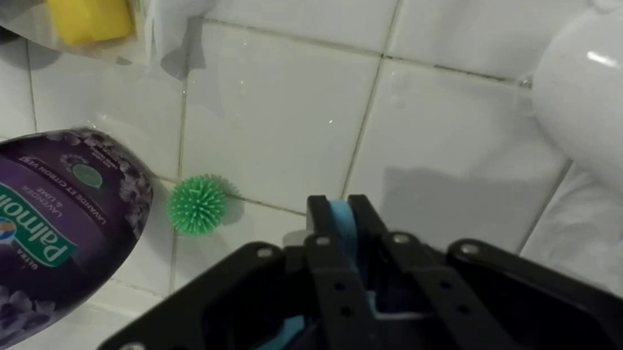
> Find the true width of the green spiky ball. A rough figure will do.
The physical width of the green spiky ball comes out to 4 cm.
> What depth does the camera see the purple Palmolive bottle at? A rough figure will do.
From the look of it, the purple Palmolive bottle is 20 cm from the camera.
